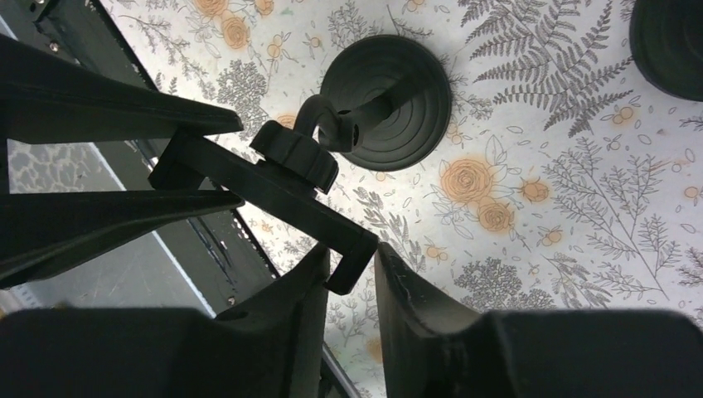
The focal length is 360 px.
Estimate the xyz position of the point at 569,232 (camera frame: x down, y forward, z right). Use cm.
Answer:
(2.5, 30.3, 18.2)

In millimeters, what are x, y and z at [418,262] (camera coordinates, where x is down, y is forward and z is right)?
(59, 356, 63)

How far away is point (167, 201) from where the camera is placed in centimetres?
10.7

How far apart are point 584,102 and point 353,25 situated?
0.191 meters

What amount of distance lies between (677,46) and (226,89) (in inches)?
14.13

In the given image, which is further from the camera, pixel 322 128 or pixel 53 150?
pixel 53 150

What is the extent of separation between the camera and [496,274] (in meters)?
0.335

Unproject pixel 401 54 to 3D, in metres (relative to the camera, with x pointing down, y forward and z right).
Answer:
(-0.119, 0.285, 0.037)

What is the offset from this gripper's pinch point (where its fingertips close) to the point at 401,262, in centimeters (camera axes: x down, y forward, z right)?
(0.0, -3.8, 1.5)

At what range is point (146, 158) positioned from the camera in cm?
41.4

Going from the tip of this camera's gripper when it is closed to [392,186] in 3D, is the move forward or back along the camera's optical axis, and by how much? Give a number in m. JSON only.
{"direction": "forward", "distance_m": 0.187}

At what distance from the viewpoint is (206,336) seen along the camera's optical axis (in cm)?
3.7

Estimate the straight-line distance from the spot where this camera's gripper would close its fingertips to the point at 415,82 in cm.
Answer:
18.8

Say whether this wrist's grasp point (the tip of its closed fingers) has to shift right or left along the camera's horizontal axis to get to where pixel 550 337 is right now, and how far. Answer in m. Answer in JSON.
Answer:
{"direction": "right", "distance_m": 0.019}

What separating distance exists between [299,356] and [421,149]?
25.6 centimetres

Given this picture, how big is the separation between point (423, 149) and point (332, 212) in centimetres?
20.7

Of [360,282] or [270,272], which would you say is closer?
[360,282]

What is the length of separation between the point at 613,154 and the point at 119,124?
1.039 feet

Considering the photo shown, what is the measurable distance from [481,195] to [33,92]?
297 mm

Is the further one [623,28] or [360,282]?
[360,282]

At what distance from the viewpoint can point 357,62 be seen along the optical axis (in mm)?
297

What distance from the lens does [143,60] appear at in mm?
373

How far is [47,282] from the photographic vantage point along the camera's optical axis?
0.567 metres

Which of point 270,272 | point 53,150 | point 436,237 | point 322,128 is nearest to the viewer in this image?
point 322,128

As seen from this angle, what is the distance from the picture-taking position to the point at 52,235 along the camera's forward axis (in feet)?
0.278

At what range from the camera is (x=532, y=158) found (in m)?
0.292

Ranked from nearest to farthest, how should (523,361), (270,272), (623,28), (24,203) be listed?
(523,361)
(24,203)
(623,28)
(270,272)
